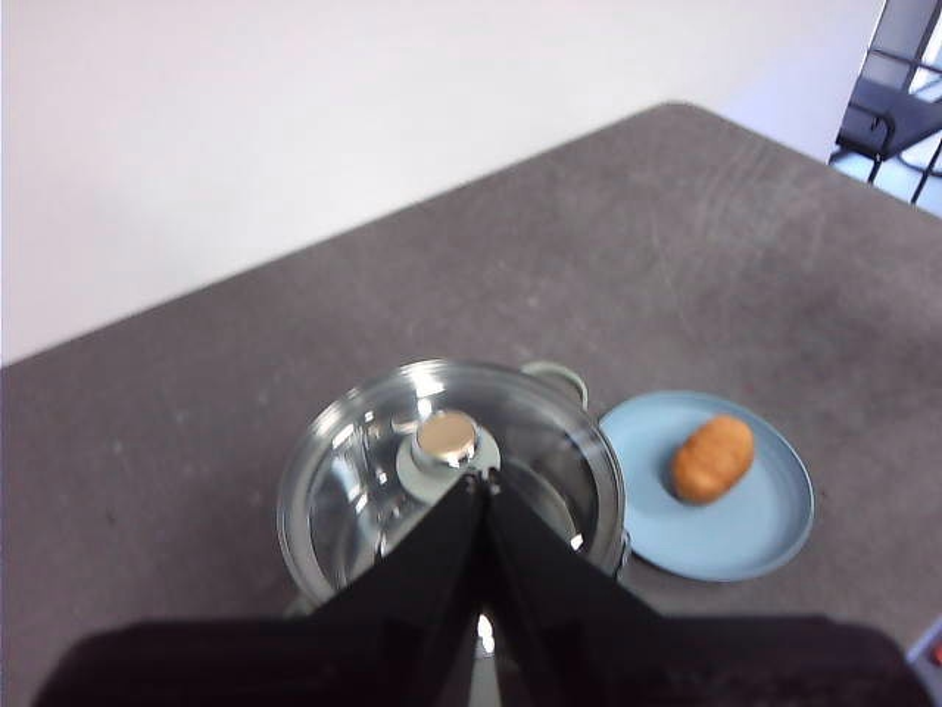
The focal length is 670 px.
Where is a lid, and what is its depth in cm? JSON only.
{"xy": [380, 455], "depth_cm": 52.0}
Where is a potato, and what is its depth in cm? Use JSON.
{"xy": [714, 457], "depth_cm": 57.7}
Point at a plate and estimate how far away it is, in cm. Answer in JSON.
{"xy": [741, 536], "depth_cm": 57.7}
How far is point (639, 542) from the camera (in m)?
0.574
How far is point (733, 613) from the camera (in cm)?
53.9
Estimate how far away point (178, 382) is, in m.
0.735
